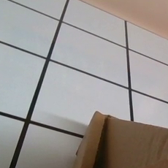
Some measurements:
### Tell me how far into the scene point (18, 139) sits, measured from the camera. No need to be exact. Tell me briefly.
Its depth is about 9 in.

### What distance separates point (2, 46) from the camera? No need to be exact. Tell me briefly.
Estimated at 13 in.

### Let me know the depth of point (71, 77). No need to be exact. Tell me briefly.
It's roughly 13 in from the lens.

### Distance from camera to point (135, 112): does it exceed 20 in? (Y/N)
N

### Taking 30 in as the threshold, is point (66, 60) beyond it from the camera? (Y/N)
N

